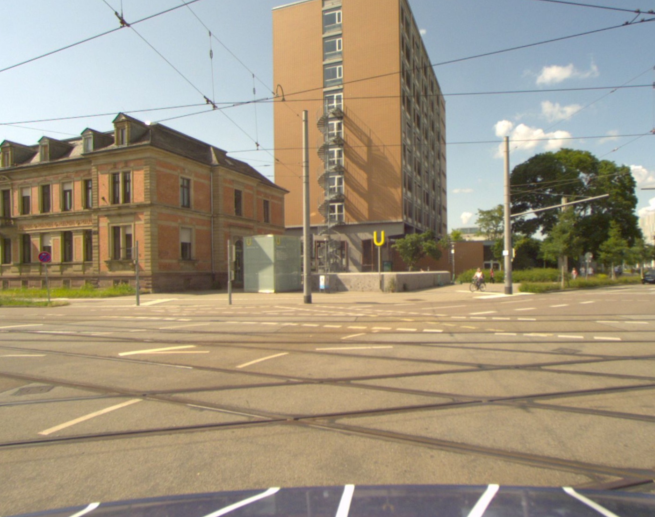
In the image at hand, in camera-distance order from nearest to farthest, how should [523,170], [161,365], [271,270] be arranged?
1. [161,365]
2. [271,270]
3. [523,170]

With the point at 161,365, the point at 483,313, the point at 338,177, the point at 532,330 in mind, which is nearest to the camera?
the point at 161,365

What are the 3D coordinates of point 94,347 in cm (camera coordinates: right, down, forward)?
(-532, 207, 1002)

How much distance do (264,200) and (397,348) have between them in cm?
3852

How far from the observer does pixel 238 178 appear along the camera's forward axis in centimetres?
4052

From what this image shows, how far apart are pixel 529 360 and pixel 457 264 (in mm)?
48395

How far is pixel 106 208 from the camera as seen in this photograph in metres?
33.6

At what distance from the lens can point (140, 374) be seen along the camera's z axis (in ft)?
23.6

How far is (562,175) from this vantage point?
6172 centimetres

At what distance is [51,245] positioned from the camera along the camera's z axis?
37883mm

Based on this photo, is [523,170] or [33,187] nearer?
[33,187]

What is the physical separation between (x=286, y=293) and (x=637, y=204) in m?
52.4

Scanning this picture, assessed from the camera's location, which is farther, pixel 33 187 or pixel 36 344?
pixel 33 187

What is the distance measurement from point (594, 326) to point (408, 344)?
21.0 ft

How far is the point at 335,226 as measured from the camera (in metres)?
56.6

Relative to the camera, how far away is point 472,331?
1146 centimetres

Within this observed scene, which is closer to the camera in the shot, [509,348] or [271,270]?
[509,348]

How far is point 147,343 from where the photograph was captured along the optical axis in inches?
411

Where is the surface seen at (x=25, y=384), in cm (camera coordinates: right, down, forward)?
(-461, 195, 676)

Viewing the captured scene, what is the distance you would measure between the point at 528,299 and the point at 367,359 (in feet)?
74.8

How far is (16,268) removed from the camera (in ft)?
129

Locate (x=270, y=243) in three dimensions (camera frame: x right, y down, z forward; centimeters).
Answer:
(-400, -103, 3088)

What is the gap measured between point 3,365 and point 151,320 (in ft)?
23.5
